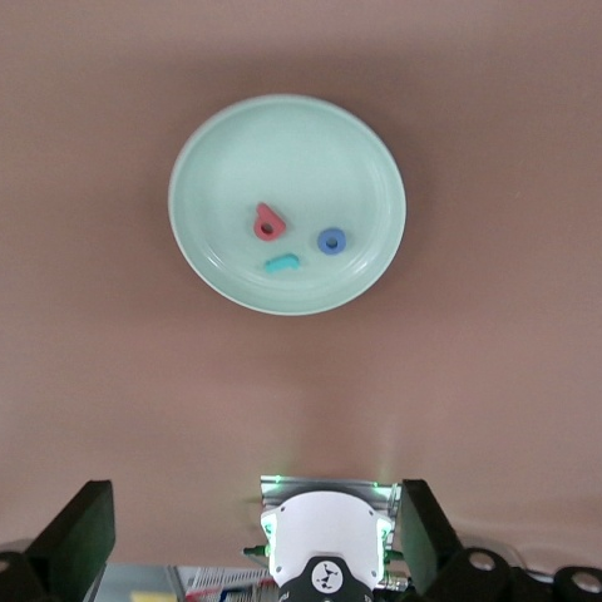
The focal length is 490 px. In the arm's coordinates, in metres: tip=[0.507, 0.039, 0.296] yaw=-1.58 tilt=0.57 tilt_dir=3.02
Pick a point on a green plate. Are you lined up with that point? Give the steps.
Green plate: pixel (299, 156)
Spot straight below the gripper: (299, 161)
Error right in the image ≈ 0.000 m
Error up in the image ≈ 0.004 m
Image right, in the arm's axes = (cos(yaw), sin(yaw)) = (cos(-1.58), sin(-1.58)) = (-0.009, -1.000)
Image up, in the arm's axes = (-sin(yaw), cos(yaw)) = (1.000, -0.009)
Move = error right × image right + error up × image up = 0.000 × (-0.009, -1.000) + 0.004 × (1.000, -0.009) = (0.004, 0.000) m
New position = tip + move = (0.507, 0.039) + (0.004, 0.000) = (0.511, 0.039) m
Distance to move = √(0.004² + 0.000²) = 0.004 m
Lined up (within 0.02 m)? 0.004 < 0.02, so yes
